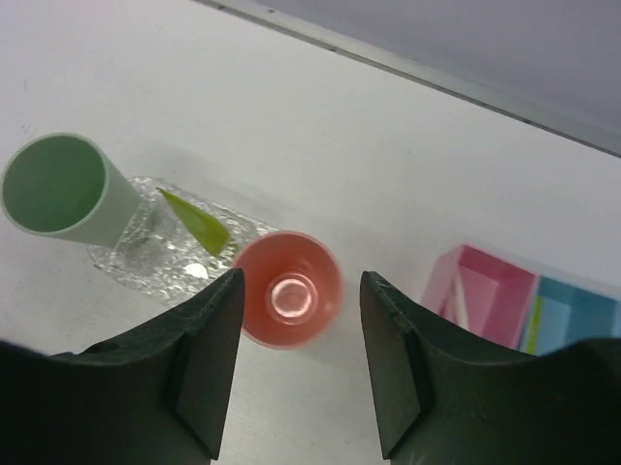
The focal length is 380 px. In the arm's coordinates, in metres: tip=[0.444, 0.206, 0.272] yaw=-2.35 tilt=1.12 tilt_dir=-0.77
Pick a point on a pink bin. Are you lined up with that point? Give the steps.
Pink bin: pixel (481, 293)
Going straight down, the gripper lands at: (308, 311)
Gap right in the image ≈ 0.186 m
Gap up in the image ≈ 0.019 m
Image right, in the arm's axes = (cos(yaw), sin(yaw)) = (cos(-2.35), sin(-2.35)) = (-0.703, -0.711)
Image up, in the arm's axes = (-sin(yaw), cos(yaw)) = (0.711, -0.703)
Move = gap right * image right + gap up * image up = 0.186 * (-0.703, -0.711) + 0.019 * (0.711, -0.703) = (-0.117, -0.146) m
Goal = tip + move = (0.444, 0.206) + (-0.117, -0.146) = (0.327, 0.060) m
Length of the move = sqrt((-0.117)^2 + (-0.146)^2) = 0.187 m
Lined up (within 0.02 m)? 0.187 >= 0.02, so no
